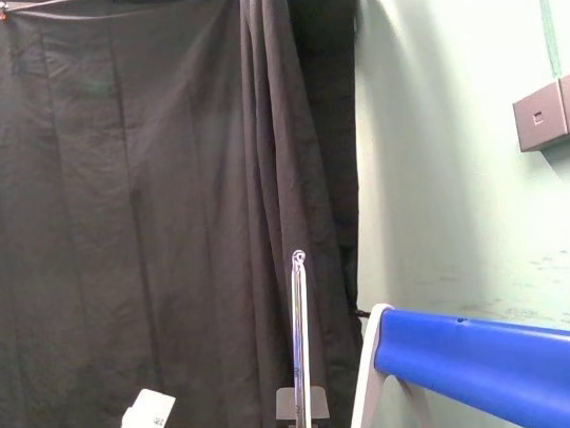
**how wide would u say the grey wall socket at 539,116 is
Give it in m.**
Around 0.076 meters

